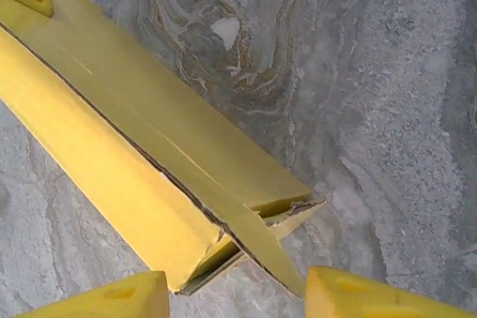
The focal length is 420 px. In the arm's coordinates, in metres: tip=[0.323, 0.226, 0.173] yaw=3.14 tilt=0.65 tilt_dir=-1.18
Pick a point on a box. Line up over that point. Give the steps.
Box: at (189, 191)
Where the gripper would land: (312, 229)
Offset right in the image ~ -0.017 m
Offset up in the image ~ 0.022 m
Image right, in the arm's axes = (cos(yaw), sin(yaw)) = (cos(3.14), sin(3.14)) = (-1.000, 0.002)
Image up, in the arm's axes = (-sin(yaw), cos(yaw)) = (-0.002, -1.000)
Move = offset right * image right + offset up * image up = -0.017 * (-1.000, 0.002) + 0.022 * (-0.002, -1.000) = (0.017, -0.022) m
New position = tip + move = (0.323, 0.226) + (0.017, -0.022) = (0.340, 0.204) m
Length of the move = sqrt(0.017**2 + (-0.022)**2) = 0.028 m
Lined up before the move (within 0.02 m)? 0.028 >= 0.02, so no
